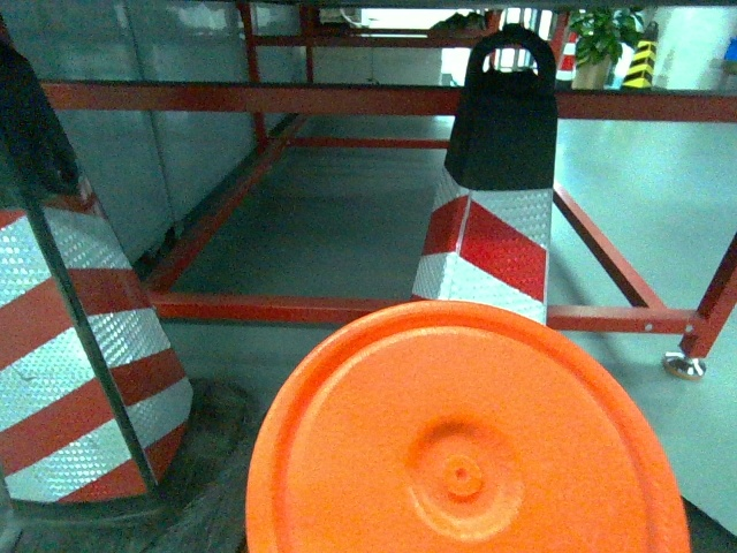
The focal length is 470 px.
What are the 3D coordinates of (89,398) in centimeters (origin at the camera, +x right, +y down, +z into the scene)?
(-34.4, 13.2, 55.0)

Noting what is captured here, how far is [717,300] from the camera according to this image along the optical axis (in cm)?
89.2

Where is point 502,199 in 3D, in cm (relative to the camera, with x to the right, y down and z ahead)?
(13.5, -9.5, 49.7)

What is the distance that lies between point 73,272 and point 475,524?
558mm

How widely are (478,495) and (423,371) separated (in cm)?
2.1

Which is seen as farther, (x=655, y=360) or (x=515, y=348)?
(x=655, y=360)

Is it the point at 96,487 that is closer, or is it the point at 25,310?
the point at 25,310

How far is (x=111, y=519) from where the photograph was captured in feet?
2.06

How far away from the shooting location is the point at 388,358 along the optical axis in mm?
66

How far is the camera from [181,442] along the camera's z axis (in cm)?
73.2

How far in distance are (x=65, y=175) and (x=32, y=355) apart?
206 millimetres

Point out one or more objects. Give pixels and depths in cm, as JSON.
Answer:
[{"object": "red-and-white striped traffic cone", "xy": [491, 186], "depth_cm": 49.1}, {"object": "plastic lid", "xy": [468, 442], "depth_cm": 6.8}]

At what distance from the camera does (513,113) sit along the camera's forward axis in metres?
0.47

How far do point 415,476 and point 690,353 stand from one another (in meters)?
1.13

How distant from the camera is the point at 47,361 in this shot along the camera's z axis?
1.721ft

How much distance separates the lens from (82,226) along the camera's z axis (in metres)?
0.52

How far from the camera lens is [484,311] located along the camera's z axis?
0.218 feet

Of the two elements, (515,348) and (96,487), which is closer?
(515,348)
